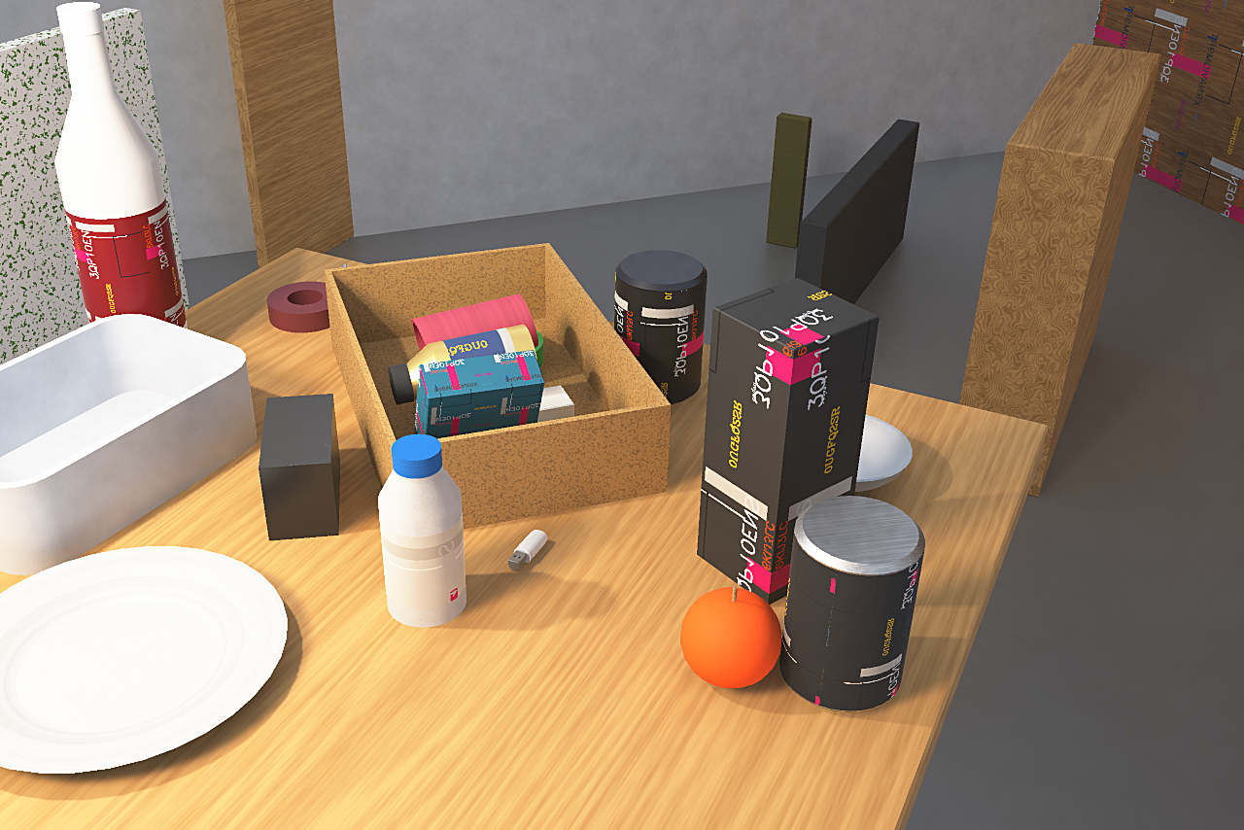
A string stretched from the plate at (130, 655) to the box at (478, 394) would measure 11.0 in.
A string stretched from the bottle at (112, 187) to the spot at (46, 335) would measure 14.0 in.
A string stretched from the spot at (522, 472) to the spot at (814, 184) would measure 133.8 in.
A string stretched from the spot at (1189, 275) to the spot at (312, 466) would measure 129.4 in.
